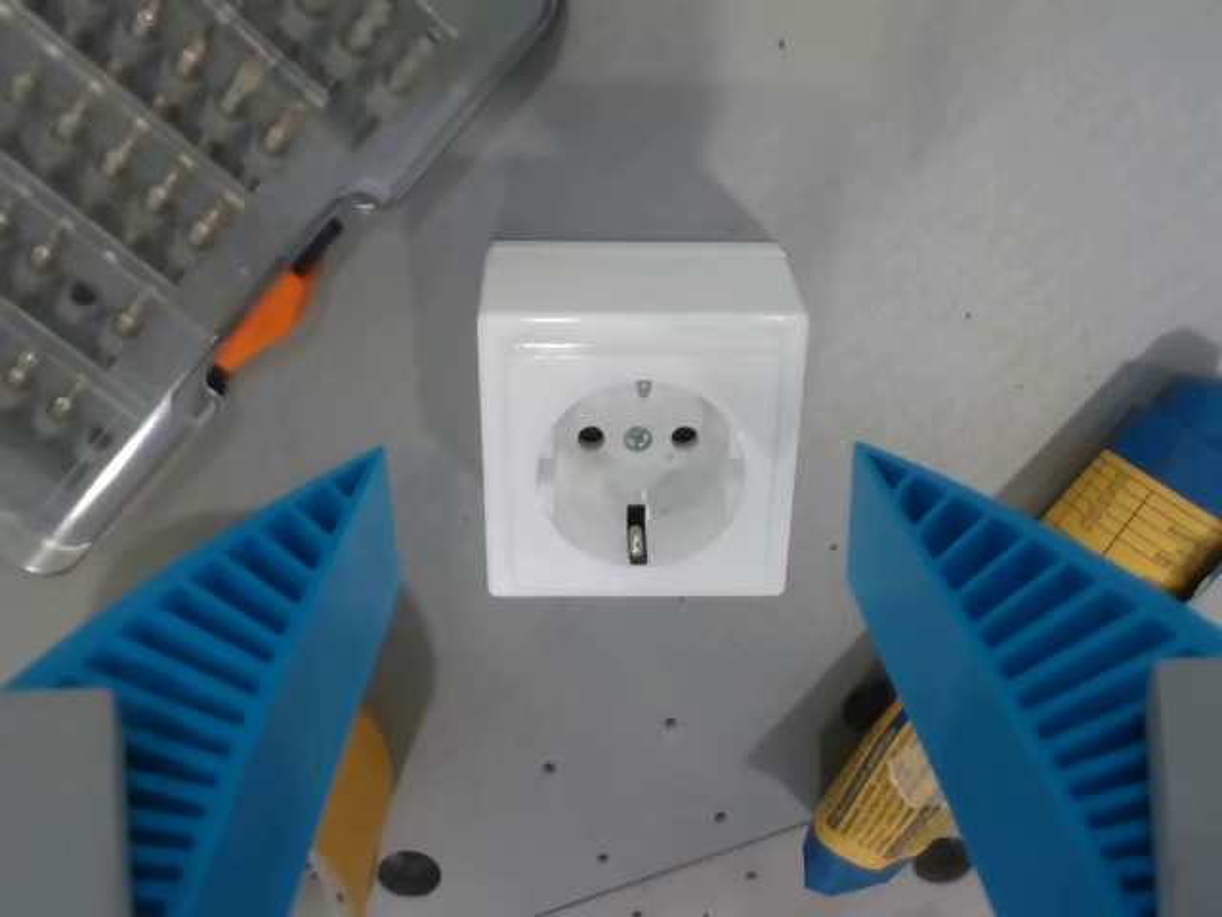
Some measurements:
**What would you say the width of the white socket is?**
61 millimetres.

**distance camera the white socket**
213 millimetres.

